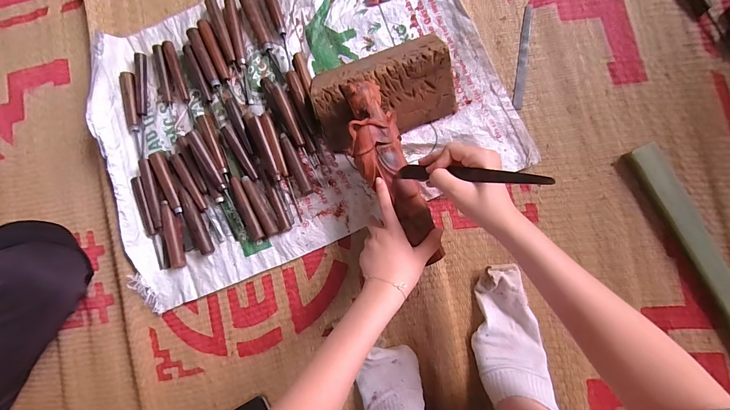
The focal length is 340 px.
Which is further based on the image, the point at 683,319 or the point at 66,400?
the point at 66,400

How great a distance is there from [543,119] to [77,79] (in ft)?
2.725

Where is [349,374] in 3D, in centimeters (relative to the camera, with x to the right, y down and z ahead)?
(-1.5, 17.1, 34.6)

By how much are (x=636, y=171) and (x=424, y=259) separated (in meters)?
0.339

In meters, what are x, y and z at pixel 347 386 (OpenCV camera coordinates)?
(-0.018, 0.182, 0.342)

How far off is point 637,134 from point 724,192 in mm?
135

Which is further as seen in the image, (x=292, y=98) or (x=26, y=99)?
(x=26, y=99)

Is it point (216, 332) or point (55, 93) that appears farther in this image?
point (55, 93)

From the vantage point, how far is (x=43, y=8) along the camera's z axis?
65.8cm

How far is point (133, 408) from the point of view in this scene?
0.592 m

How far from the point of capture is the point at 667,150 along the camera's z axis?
1.641 feet

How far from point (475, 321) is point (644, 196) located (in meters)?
0.303

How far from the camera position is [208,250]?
57.2cm

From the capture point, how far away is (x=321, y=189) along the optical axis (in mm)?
560

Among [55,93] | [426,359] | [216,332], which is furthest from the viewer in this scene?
[55,93]

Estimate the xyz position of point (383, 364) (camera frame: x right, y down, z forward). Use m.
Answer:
(0.029, 0.243, 0.522)

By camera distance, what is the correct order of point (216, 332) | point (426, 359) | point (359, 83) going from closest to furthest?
point (359, 83) → point (426, 359) → point (216, 332)

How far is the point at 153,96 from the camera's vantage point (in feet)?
2.003

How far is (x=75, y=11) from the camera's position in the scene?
652mm

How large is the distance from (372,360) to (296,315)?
0.468 feet

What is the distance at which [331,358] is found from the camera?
35.2 cm

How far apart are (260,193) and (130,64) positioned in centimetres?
34.5

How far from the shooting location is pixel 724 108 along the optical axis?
0.483 meters
